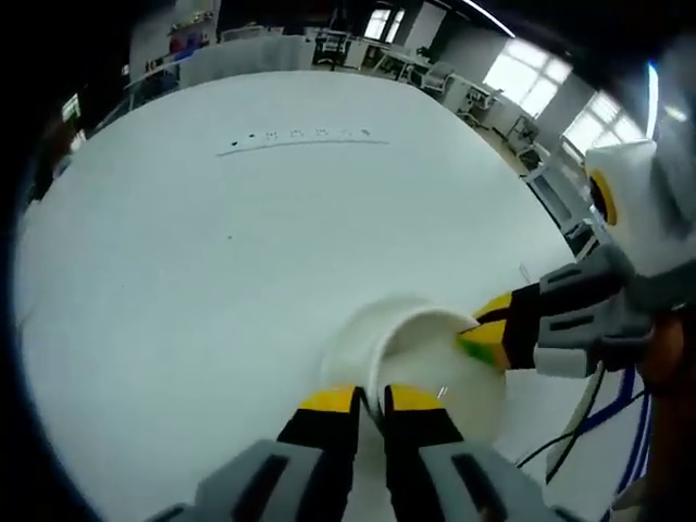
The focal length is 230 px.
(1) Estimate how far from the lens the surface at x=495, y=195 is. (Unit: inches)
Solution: 15.8 inches.
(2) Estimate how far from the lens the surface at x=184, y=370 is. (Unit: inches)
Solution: 5.6 inches.
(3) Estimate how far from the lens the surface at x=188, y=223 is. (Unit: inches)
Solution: 8.1 inches.
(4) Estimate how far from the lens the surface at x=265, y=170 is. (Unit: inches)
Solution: 10.5 inches.
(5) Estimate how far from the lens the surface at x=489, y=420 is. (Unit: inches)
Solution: 4.9 inches.
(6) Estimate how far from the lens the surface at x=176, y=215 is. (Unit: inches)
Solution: 8.0 inches.
